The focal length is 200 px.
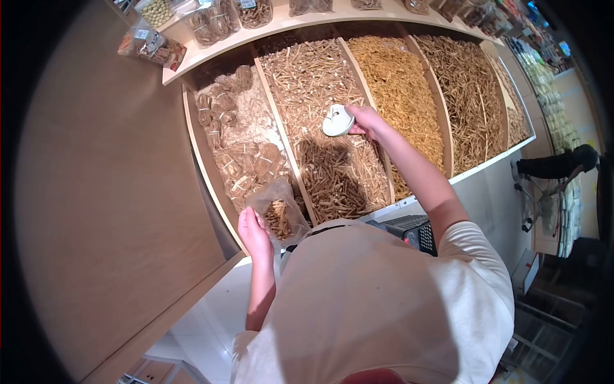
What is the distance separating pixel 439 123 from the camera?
1.975 feet

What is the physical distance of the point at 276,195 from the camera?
2.119 ft

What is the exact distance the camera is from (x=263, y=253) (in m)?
0.412

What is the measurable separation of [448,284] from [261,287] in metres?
0.380

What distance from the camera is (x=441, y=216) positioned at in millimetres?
329

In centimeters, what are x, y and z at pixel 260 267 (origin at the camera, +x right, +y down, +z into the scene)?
(-12.2, 15.1, 41.3)

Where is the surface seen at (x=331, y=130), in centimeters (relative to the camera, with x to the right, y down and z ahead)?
(5.1, -20.6, 54.9)

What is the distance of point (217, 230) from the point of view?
523mm

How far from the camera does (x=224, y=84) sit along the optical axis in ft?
1.648

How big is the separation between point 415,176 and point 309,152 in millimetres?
318

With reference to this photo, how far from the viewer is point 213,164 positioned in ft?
1.936

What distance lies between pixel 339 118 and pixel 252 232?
1.344 feet

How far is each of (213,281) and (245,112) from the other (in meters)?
0.531

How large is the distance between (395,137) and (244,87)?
1.605 ft

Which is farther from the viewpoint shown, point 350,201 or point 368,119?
point 350,201

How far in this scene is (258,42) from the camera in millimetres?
467

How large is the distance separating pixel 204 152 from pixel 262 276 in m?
0.414

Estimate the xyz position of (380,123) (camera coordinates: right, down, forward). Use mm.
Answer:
(163, -190, 437)

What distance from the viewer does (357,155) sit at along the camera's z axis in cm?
60.6
